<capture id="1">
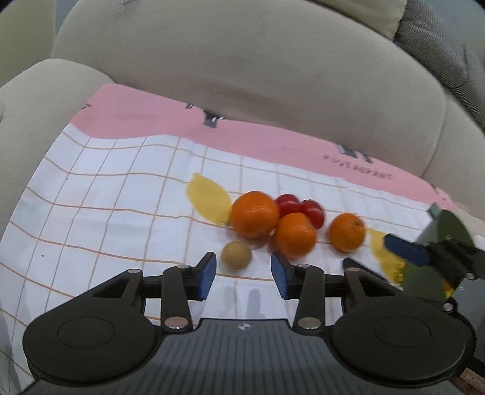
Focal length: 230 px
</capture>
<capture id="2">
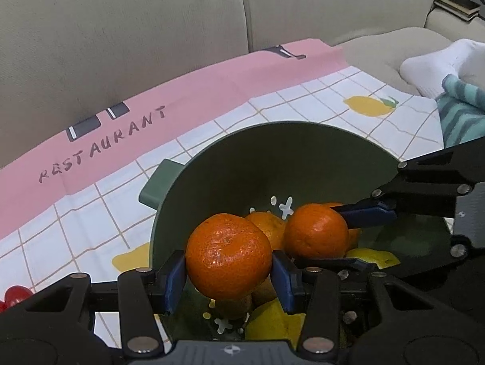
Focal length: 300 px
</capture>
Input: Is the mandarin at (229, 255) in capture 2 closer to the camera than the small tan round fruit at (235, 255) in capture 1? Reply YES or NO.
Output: YES
